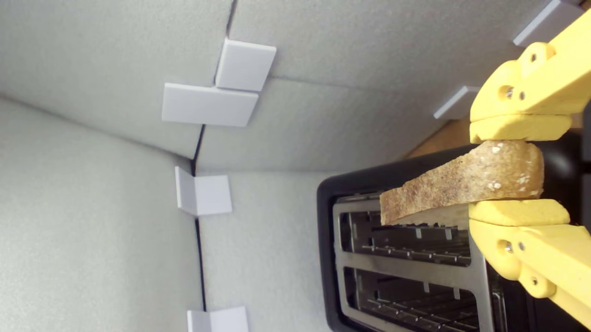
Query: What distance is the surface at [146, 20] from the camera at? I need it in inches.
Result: 13.5
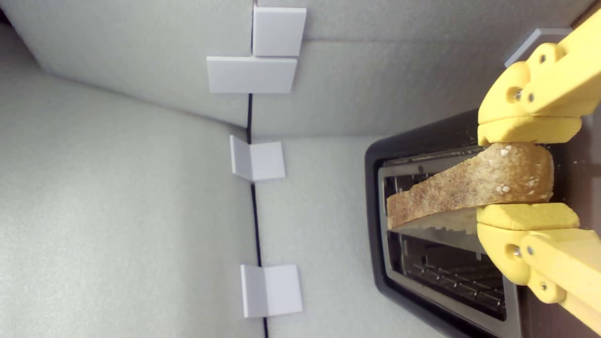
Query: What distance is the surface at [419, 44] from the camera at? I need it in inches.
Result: 17.8
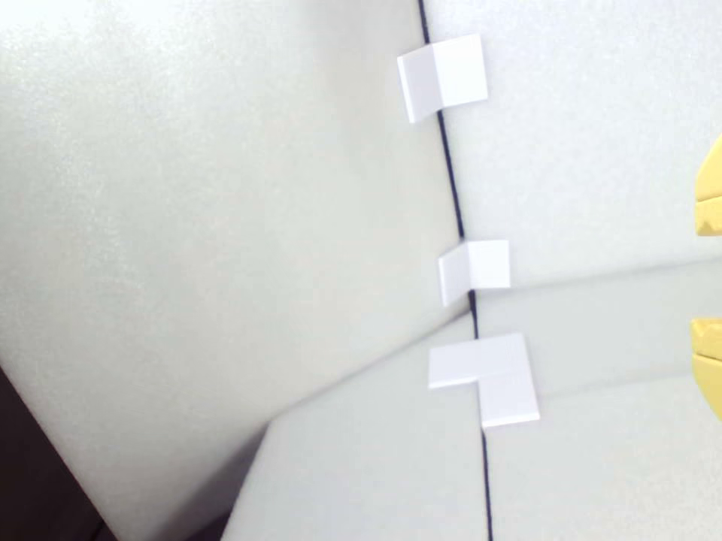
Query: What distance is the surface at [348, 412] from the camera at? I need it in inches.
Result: 25.4
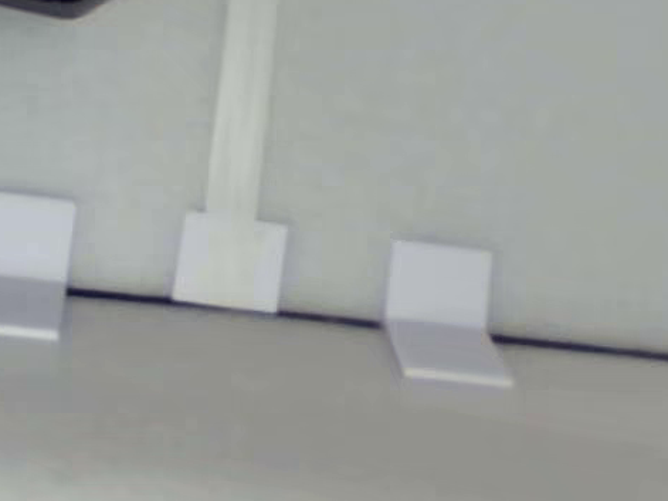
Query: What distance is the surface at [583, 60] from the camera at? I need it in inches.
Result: 30.6
